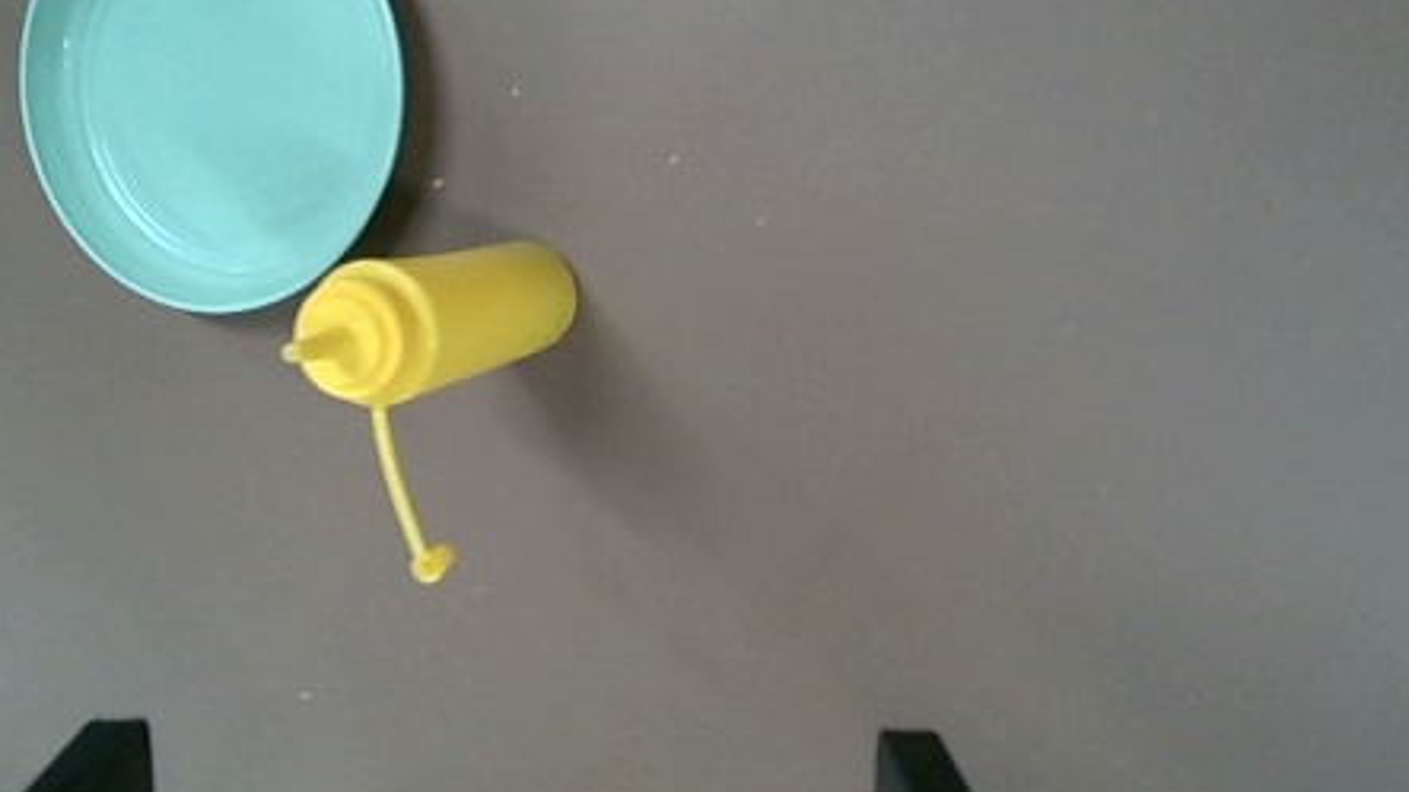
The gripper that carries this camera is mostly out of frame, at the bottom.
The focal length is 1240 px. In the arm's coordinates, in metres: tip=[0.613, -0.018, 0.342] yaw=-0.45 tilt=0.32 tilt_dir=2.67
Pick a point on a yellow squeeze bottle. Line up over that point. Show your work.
Yellow squeeze bottle: pixel (389, 332)
Spot straight below the gripper: (846, 367)
Error right in the picture ≈ -0.123 m
Error up in the picture ≈ 0.029 m
Picture right, in the arm's axes = (cos(yaw), sin(yaw)) = (cos(-0.45), sin(-0.45)) = (0.900, -0.435)
Picture up, in the arm's axes = (-sin(yaw), cos(yaw)) = (0.435, 0.900)
Move = error right · picture right + error up · picture up = -0.123 · (0.900, -0.435) + 0.029 · (0.435, 0.900) = (-0.098, 0.080) m
New position = tip + move = (0.613, -0.018) + (-0.098, 0.080) = (0.515, 0.062) m
Length of the move = √((-0.098)² + 0.080²) = 0.127 m
Lined up to begin with (within 0.02 m)? 0.127 ≥ 0.02, so no
